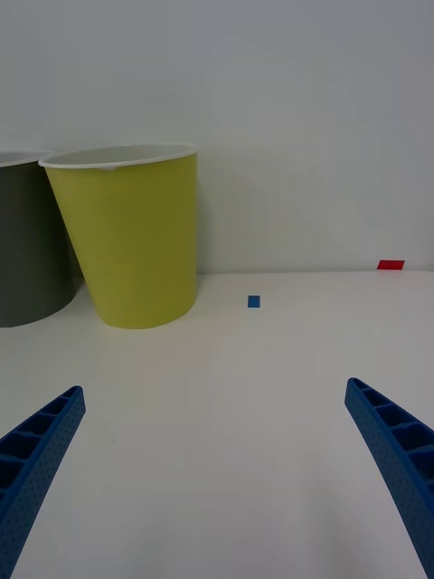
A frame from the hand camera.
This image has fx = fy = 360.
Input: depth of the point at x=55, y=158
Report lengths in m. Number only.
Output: 0.480
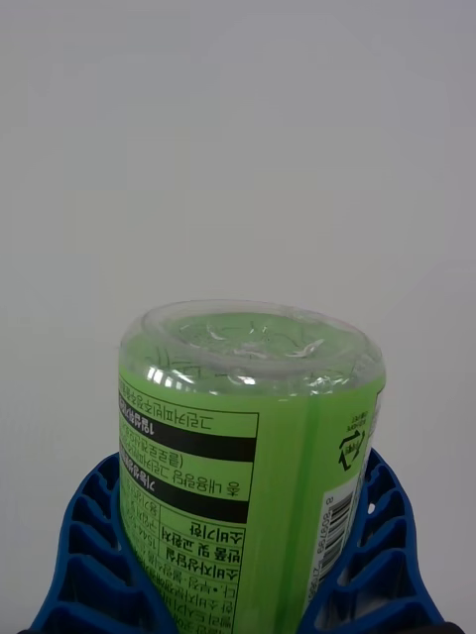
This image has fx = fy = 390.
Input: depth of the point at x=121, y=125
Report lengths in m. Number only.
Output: 0.217
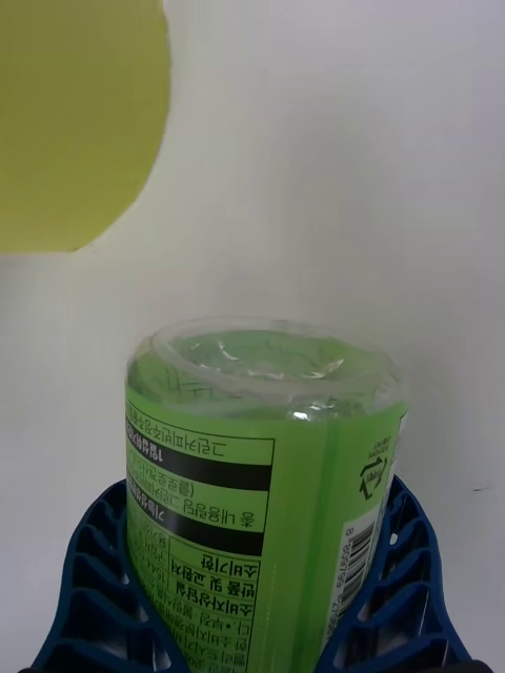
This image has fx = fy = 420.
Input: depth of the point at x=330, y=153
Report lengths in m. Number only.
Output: 0.156
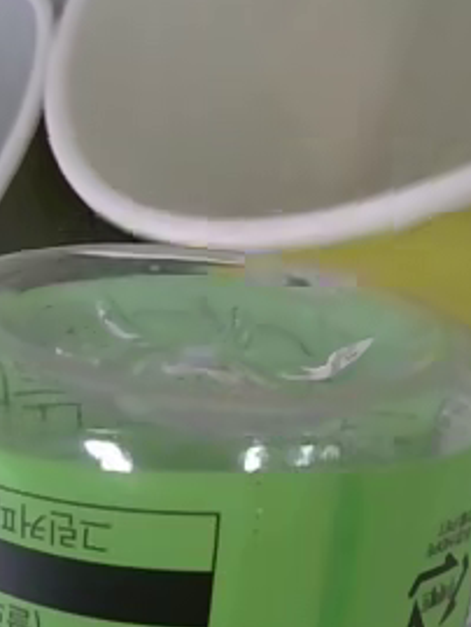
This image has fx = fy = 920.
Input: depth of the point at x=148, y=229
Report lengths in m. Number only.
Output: 0.184
